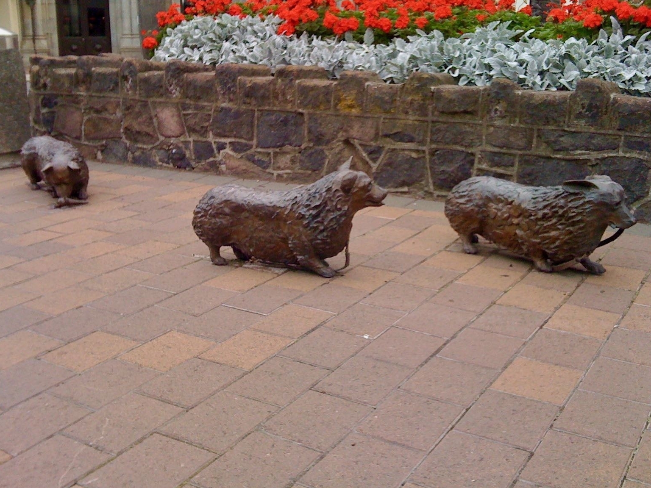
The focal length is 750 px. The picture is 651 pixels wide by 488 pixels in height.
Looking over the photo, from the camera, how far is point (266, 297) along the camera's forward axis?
178 inches

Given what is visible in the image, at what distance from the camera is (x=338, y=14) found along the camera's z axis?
28.7 feet

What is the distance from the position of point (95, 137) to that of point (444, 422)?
274 inches

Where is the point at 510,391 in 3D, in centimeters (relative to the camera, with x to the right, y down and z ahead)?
(85, 67, 340)

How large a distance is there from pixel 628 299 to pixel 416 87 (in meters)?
2.99

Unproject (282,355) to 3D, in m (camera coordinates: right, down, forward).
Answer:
(-0.22, 0.56, 3.73)

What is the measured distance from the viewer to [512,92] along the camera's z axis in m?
6.32

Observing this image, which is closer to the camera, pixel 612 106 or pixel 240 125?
pixel 612 106

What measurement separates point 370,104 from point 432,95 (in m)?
0.62

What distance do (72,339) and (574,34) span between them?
5875 millimetres

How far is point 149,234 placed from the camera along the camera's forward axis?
5.88 m

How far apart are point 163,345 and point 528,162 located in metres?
3.77

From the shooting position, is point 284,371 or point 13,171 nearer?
point 284,371

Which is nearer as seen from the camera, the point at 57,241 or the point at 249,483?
the point at 249,483

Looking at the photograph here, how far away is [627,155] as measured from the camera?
5.95 metres

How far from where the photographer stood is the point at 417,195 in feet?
22.7

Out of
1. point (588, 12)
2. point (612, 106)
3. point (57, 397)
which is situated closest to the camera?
point (57, 397)

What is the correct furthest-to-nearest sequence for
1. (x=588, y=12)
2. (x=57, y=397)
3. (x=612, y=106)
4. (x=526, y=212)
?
(x=588, y=12), (x=612, y=106), (x=526, y=212), (x=57, y=397)

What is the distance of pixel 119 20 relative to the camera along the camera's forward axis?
59.8ft

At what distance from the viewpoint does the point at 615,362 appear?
12.1ft

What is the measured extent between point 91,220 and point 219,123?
2.15 meters

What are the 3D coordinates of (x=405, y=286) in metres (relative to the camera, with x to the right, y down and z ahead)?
(0.51, 0.27, 4.71)

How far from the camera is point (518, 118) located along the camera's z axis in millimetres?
6317
